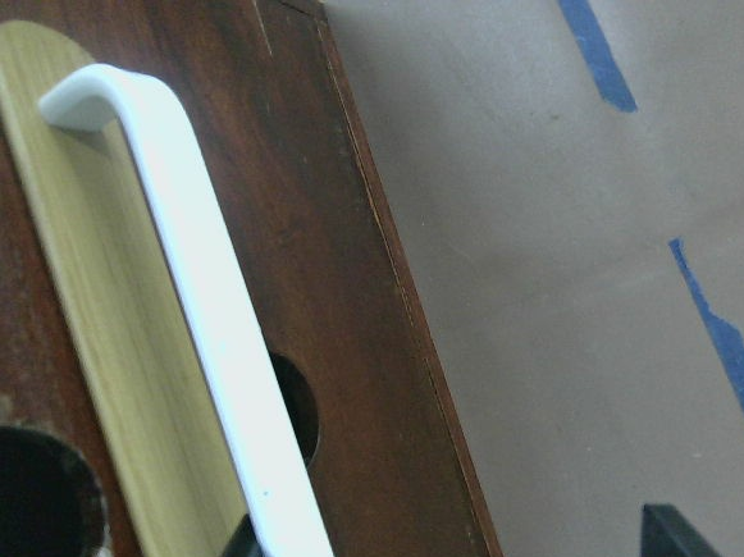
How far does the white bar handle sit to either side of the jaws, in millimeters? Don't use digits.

Left: eighty-five millimetres

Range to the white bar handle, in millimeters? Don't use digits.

One hundred thirty-seven millimetres

